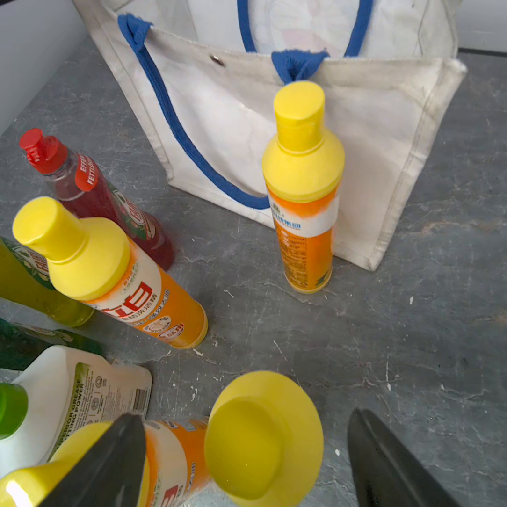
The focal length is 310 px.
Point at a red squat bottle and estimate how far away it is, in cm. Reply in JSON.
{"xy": [82, 187], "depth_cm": 28.6}
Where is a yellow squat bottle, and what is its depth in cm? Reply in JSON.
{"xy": [303, 162], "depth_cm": 18.7}
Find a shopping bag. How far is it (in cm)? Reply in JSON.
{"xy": [194, 61], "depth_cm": 25.1}
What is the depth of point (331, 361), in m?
0.333
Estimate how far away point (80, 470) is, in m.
0.070
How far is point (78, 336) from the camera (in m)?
0.369
